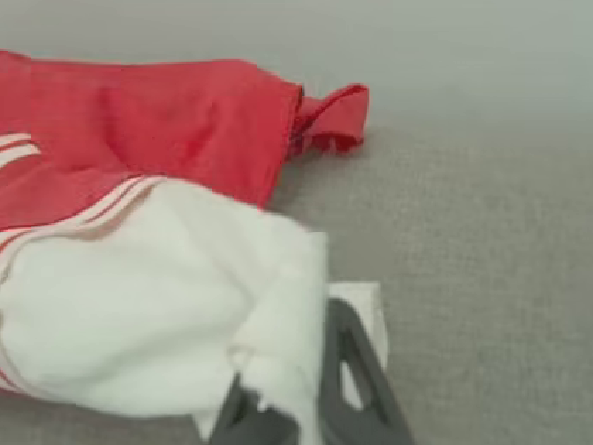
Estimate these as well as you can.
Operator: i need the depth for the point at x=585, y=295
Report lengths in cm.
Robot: It's roughly 26.1 cm from the lens.
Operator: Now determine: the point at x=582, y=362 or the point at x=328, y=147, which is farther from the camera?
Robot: The point at x=328, y=147 lies farther out.
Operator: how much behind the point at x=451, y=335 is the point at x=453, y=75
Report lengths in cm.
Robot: The point at x=453, y=75 is farther by 21.7 cm.
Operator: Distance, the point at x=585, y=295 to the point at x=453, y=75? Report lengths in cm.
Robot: Best guess: 23.9 cm.
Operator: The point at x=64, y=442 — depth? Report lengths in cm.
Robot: Estimated at 22.3 cm.
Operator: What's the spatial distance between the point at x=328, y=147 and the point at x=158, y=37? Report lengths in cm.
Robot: Just about 20.6 cm.
